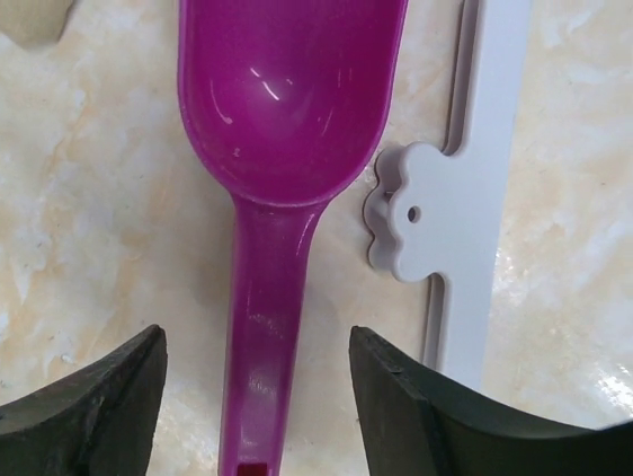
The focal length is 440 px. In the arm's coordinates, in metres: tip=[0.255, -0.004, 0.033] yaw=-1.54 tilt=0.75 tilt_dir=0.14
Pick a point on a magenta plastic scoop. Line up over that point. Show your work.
Magenta plastic scoop: pixel (285, 79)
Going straight down, the gripper lands at: (262, 334)
Gap right in the image ≈ 0.008 m
Gap up in the image ≈ 0.079 m
Image right, in the arm's axes = (cos(yaw), sin(yaw)) = (cos(-1.54), sin(-1.54)) = (0.031, -1.000)
Image up, in the arm's axes = (-sin(yaw), cos(yaw)) = (1.000, 0.031)
Move = gap right × image right + gap up × image up = 0.008 × (0.031, -1.000) + 0.079 × (1.000, 0.031) = (0.079, -0.006) m
Goal = tip + move = (0.255, -0.004) + (0.079, -0.006) = (0.334, -0.010) m
Length of the move = √(0.079² + (-0.006)²) = 0.079 m
Lined up to begin with (within 0.02 m)? 0.079 ≥ 0.02, so no
